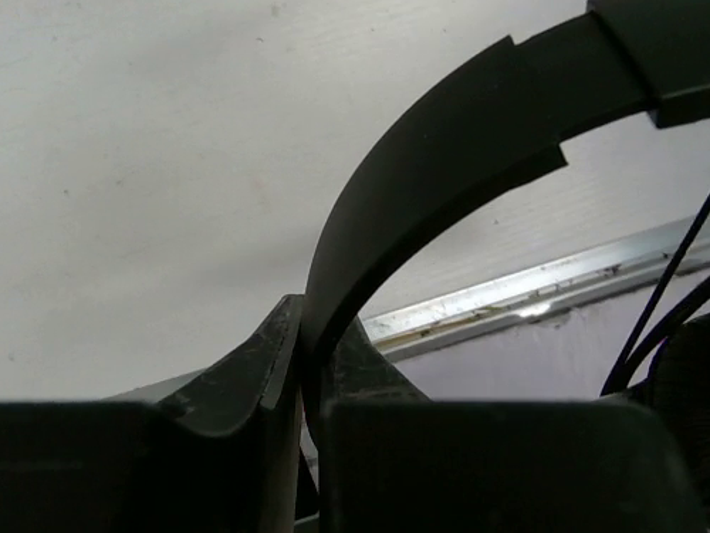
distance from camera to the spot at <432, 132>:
8.6 centimeters.
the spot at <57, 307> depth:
36.1 centimeters.
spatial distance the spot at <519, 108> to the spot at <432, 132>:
1.5 centimeters.
